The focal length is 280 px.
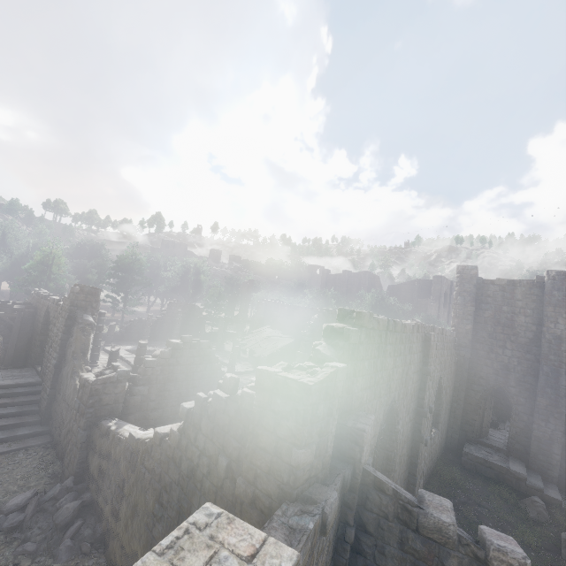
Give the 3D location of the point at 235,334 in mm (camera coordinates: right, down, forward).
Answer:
(-7189, 7861, 43000)

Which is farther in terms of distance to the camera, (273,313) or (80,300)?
(273,313)

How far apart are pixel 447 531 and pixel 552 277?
19.2 meters

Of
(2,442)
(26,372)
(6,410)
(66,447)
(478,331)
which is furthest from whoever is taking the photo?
(478,331)

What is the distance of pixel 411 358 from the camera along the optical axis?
437 inches

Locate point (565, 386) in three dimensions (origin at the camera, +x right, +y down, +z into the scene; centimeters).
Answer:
(1679, 612, 1681)

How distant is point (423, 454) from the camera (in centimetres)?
1268

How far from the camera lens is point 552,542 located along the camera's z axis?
12383mm

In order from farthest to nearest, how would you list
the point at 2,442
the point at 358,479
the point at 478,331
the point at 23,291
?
the point at 23,291 > the point at 478,331 > the point at 2,442 > the point at 358,479

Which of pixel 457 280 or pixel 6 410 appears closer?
pixel 6 410

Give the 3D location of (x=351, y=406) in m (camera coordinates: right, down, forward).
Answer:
(1.74, 3.13, 7.18)

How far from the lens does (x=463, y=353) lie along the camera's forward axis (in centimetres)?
1994

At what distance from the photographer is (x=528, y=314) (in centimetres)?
1862

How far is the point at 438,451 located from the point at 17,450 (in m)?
22.3

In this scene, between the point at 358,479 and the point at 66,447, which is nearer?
the point at 358,479

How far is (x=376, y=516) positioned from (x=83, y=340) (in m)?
14.9

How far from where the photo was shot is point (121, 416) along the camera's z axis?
485 inches

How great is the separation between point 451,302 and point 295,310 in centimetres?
3172

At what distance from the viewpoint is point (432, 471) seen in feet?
53.6

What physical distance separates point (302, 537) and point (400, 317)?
35281 mm

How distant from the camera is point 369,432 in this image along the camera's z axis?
6.73 meters

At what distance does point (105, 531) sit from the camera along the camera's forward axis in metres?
9.11

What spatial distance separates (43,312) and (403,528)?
22767 millimetres
